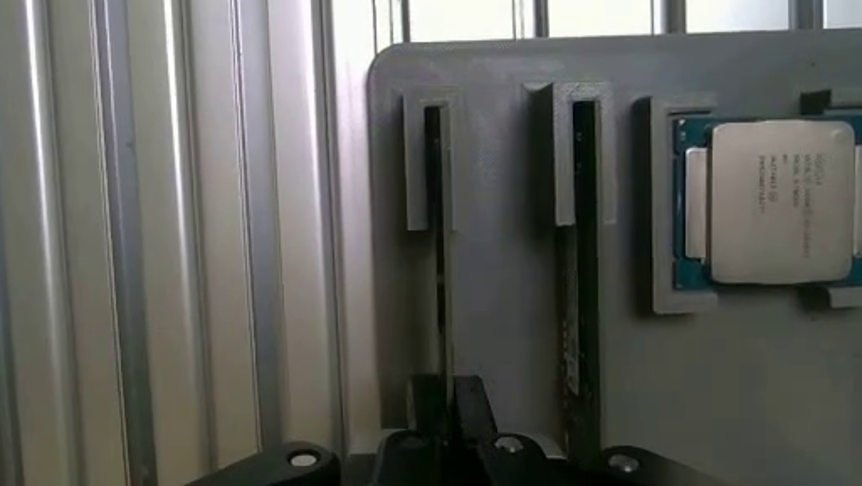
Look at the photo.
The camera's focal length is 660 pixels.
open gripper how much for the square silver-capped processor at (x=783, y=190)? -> About 37 mm
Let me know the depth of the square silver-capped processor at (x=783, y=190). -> About 166 mm
